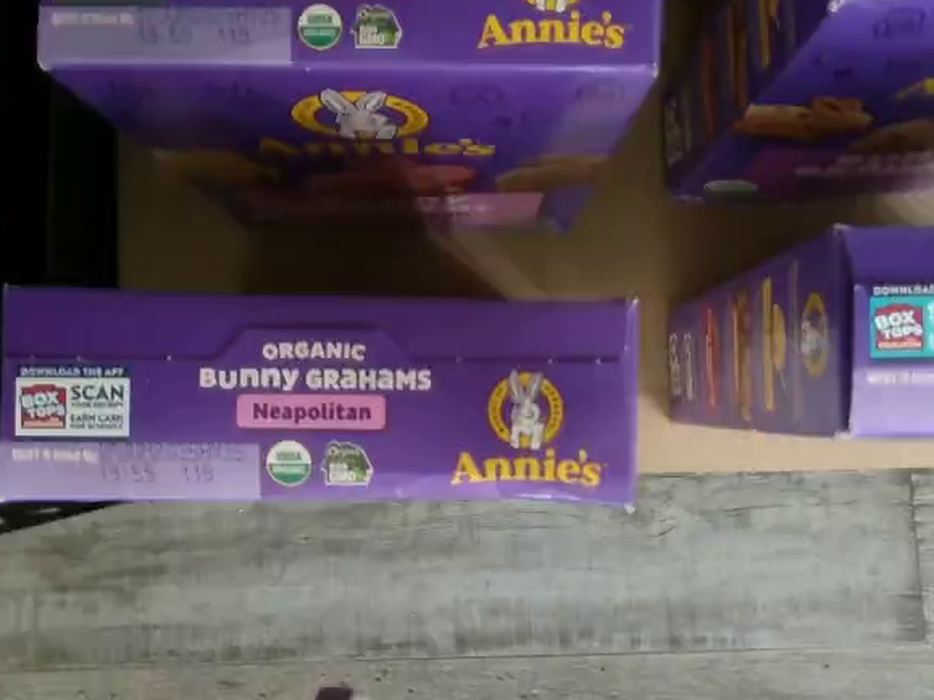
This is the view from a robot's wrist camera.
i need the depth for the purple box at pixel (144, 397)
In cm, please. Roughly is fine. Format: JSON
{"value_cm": 21}
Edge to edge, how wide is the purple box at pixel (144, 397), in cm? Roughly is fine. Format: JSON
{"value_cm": 4}
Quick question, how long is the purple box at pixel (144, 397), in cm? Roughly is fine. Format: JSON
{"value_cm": 13}
